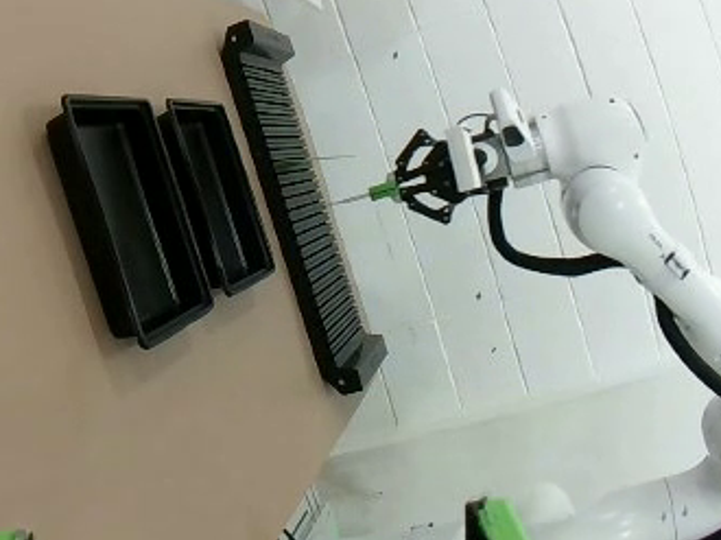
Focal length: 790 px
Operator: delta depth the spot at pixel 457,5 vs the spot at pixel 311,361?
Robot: Approx. 3.7 feet
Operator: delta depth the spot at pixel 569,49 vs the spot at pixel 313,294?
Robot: Approx. 3.5 feet
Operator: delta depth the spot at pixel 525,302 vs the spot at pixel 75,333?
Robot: Approx. 5.2 feet
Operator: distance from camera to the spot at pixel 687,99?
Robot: Approx. 6.5 feet
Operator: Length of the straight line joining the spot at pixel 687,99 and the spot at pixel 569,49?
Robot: Approx. 1.1 feet
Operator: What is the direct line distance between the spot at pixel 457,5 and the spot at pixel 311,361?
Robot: Approx. 4.7 feet
